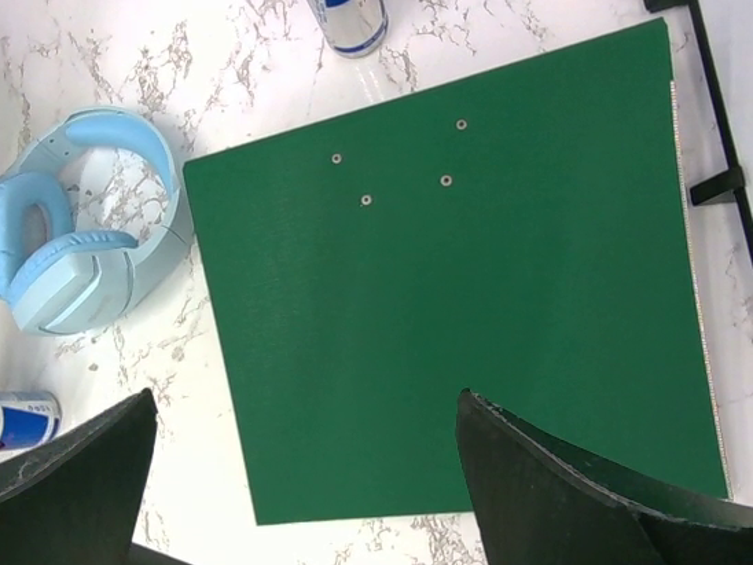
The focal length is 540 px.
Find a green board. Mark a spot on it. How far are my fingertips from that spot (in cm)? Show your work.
Where the fingertips would meet: at (303, 406), depth ≈ 14.9 cm
Green board: at (528, 282), depth ≈ 33.9 cm
Ahead = object depth − fingertip depth = 33.9 − 14.9 = 19.0 cm
Right of the fingertips ≈ 14.0 cm
Down from the fingertips ≈ -5.1 cm
Straight-line distance = √(ahead² + right² + down²) = √(19.0² + 14.0² + (-5.1)²) = 24.1 cm
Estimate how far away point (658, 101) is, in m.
0.30
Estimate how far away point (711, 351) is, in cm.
33.7
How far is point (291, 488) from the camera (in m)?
0.41
